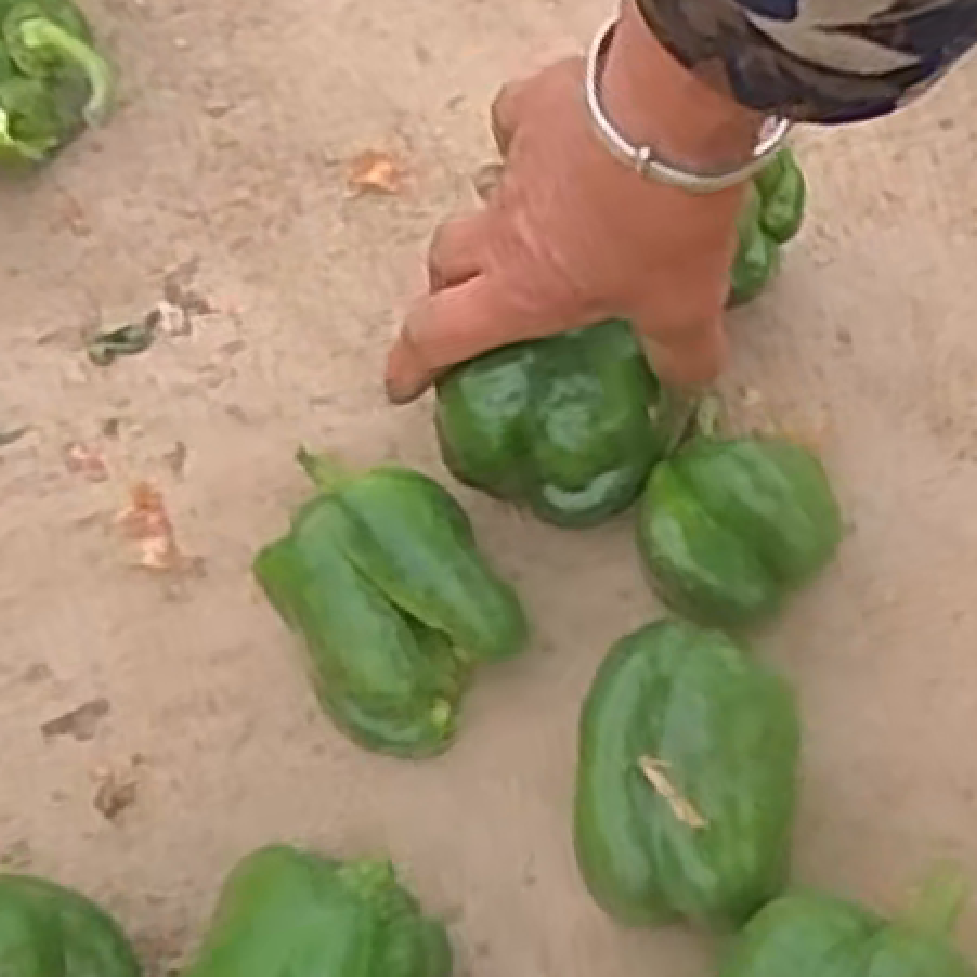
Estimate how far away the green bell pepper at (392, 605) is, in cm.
46.2
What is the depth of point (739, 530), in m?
0.45
